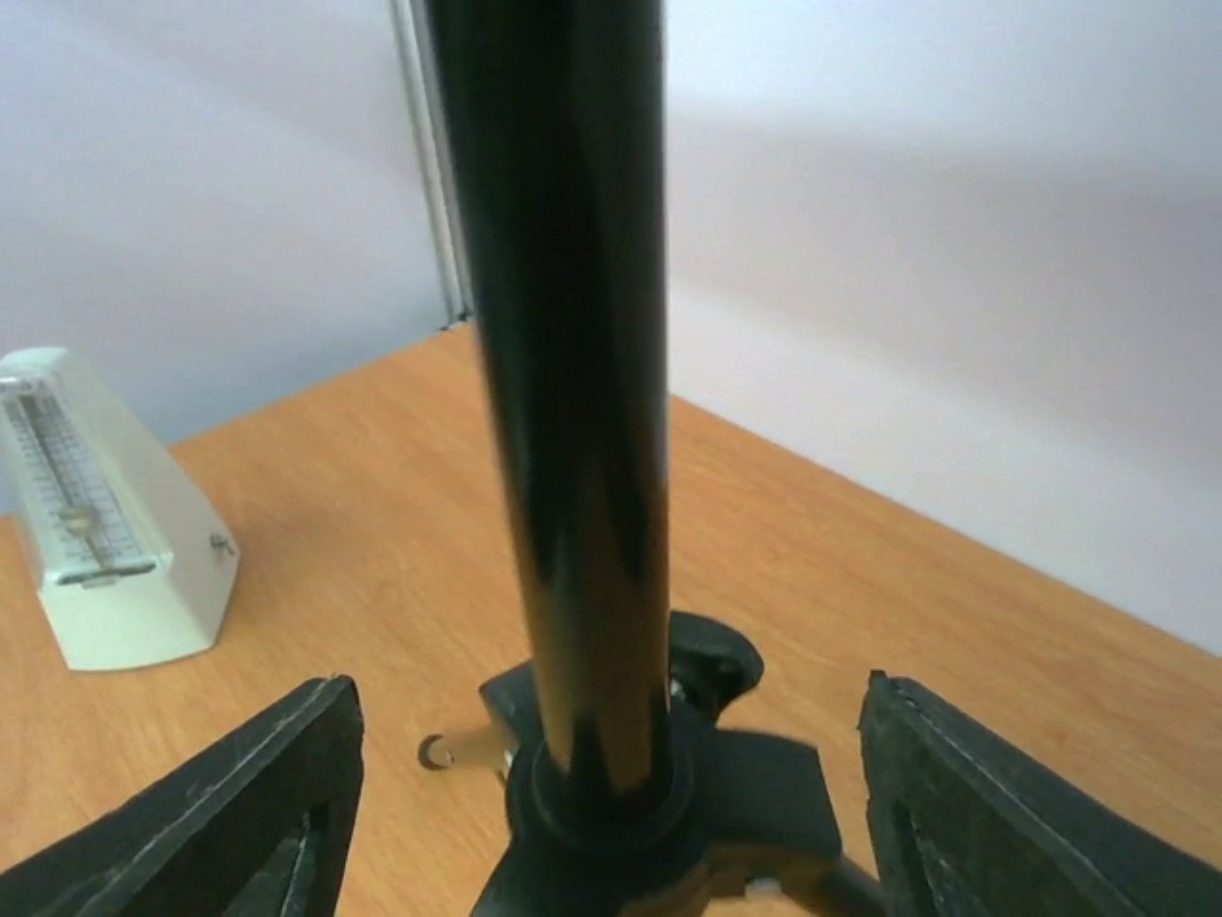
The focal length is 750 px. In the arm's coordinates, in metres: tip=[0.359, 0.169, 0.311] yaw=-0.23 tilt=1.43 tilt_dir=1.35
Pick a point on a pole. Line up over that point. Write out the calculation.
Pole: at (548, 94)
Spot straight below the gripper: (610, 719)
Error right in the image ≈ -0.003 m
Error up in the image ≈ 0.004 m
Image right, in the arm's axes = (cos(yaw), sin(yaw)) = (cos(-0.23), sin(-0.23)) = (0.974, -0.228)
Image up, in the arm's axes = (-sin(yaw), cos(yaw)) = (0.228, 0.974)
Move = error right × image right + error up × image up = -0.003 × (0.974, -0.228) + 0.004 × (0.228, 0.974) = (-0.002, 0.005) m
New position = tip + move = (0.359, 0.169) + (-0.002, 0.005) = (0.357, 0.174) m
Length of the move = √((-0.002)² + 0.005²) = 0.005 m
Lined up already (within 0.02 m)? 0.005 < 0.02, so yes
